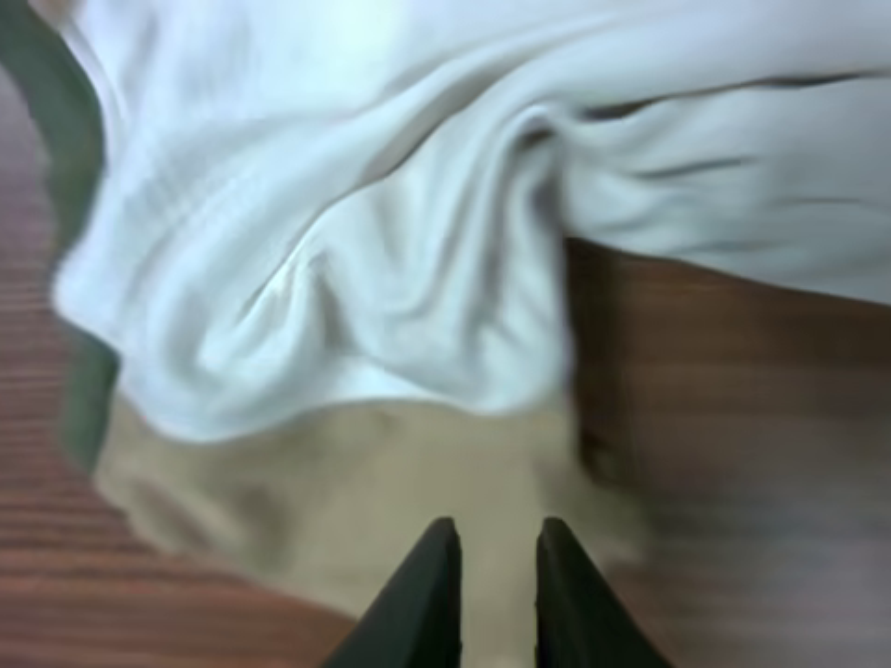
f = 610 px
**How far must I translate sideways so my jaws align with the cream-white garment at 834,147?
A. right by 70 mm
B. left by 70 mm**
A

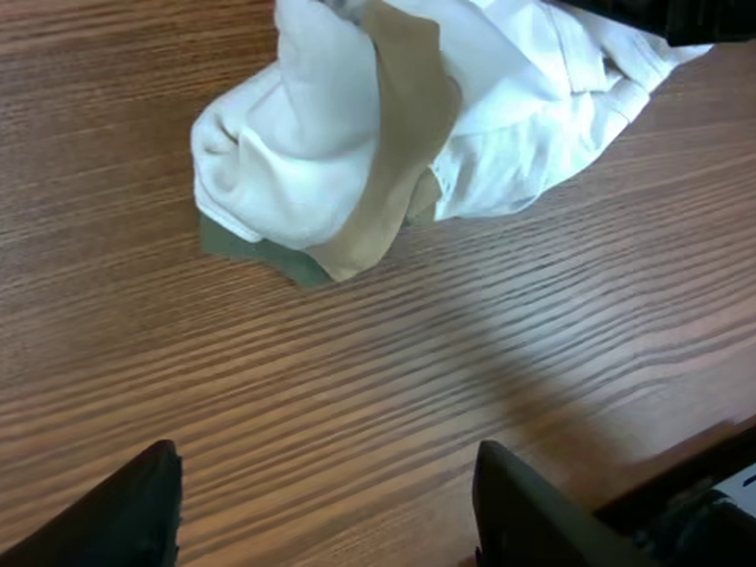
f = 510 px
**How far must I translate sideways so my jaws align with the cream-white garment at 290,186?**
Left by 14 mm

